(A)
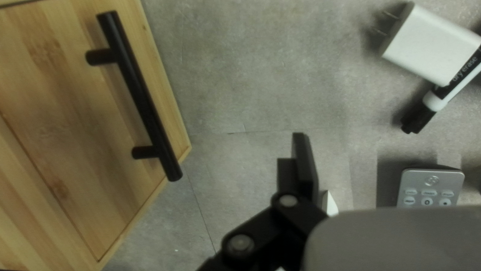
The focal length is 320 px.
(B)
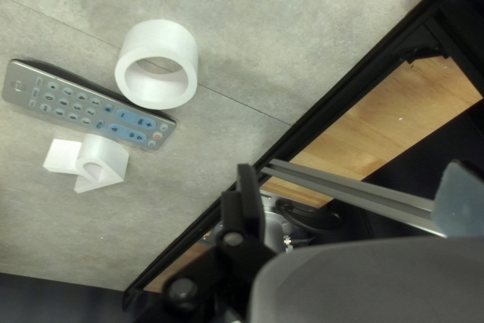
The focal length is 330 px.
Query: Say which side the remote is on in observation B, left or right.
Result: left
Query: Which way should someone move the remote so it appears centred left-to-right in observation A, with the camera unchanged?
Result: left
